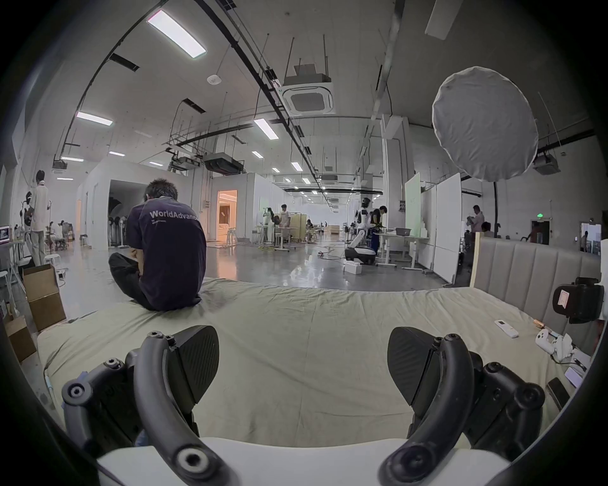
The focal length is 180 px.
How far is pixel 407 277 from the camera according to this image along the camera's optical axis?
9.449ft

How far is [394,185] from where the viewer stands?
5357 mm

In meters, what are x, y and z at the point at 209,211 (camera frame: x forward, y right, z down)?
(7.239, -4.203, -1.441)

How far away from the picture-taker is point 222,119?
5072 millimetres

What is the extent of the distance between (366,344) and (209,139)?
851.0 centimetres

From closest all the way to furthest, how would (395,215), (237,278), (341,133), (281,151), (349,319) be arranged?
1. (349,319)
2. (237,278)
3. (395,215)
4. (341,133)
5. (281,151)

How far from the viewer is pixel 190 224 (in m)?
0.706

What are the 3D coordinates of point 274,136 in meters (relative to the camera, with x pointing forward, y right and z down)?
(4.587, -0.851, -3.097)

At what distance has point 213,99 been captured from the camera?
419.0 centimetres

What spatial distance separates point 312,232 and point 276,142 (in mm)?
4053

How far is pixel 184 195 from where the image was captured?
650.1cm

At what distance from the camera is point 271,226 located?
259.21 inches

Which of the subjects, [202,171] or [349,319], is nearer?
[349,319]

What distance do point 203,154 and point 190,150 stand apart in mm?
624

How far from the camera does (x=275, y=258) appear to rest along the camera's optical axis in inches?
178.85

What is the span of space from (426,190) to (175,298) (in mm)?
4616

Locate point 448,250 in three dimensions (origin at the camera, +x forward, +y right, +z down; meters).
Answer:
(2.392, 2.419, 0.104)

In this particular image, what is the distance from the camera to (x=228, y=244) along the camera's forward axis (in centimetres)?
630.7

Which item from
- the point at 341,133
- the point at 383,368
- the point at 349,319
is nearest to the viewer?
the point at 383,368

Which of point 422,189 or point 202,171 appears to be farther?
point 202,171

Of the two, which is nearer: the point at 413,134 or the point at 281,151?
the point at 413,134

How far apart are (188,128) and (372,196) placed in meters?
8.126

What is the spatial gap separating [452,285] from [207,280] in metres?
3.161
